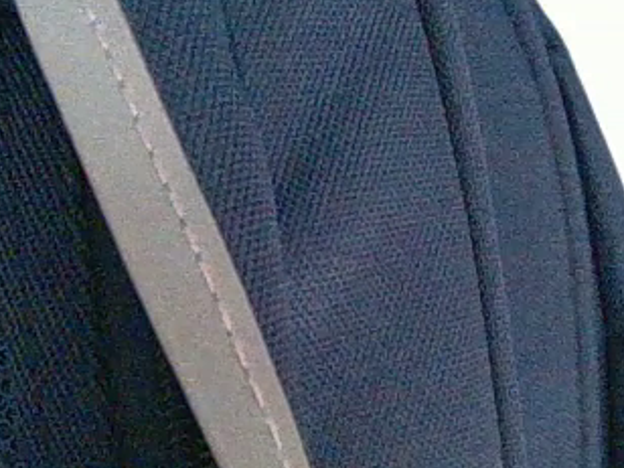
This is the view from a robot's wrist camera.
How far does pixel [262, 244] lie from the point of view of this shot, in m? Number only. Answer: 0.090
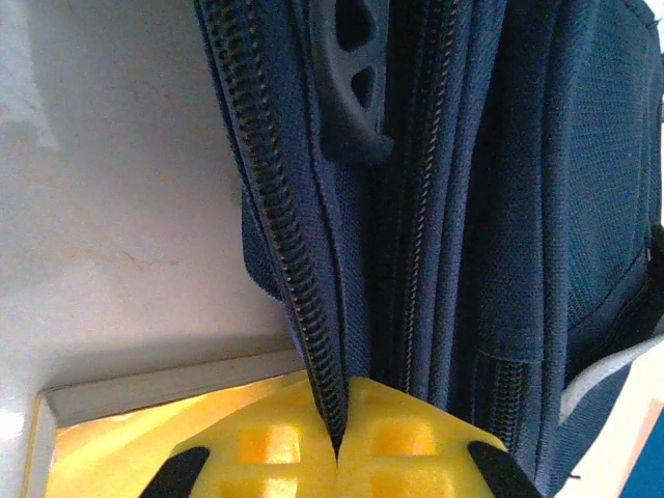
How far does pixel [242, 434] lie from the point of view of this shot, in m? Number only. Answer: 0.068
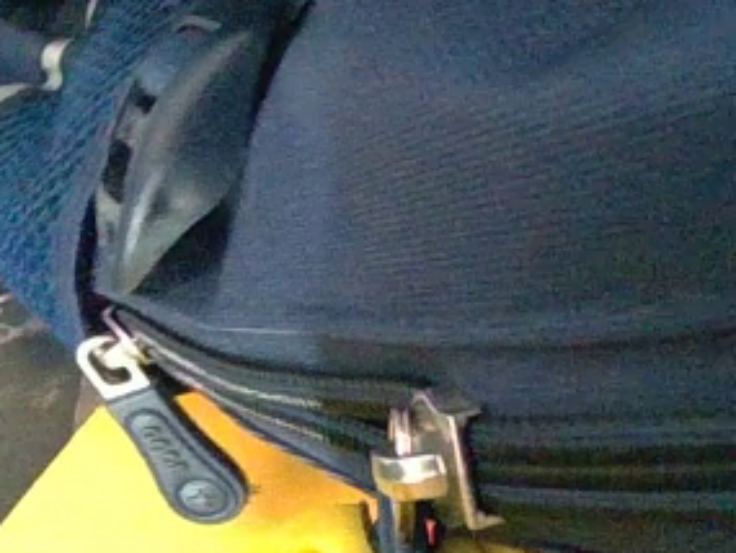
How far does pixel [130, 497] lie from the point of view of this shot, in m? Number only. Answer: 0.195
